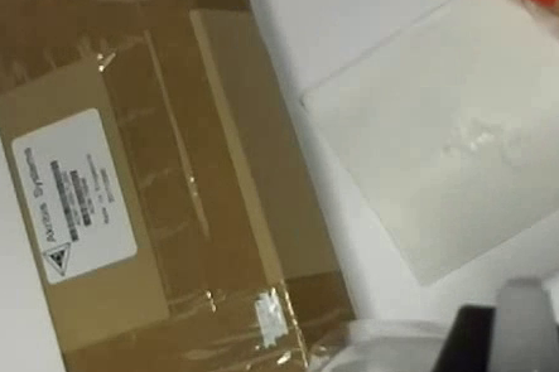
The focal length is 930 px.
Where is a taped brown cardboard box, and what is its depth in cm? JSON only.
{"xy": [164, 191], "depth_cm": 44.0}
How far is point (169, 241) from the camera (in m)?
0.44
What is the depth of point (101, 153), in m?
0.45
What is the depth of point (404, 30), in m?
0.49
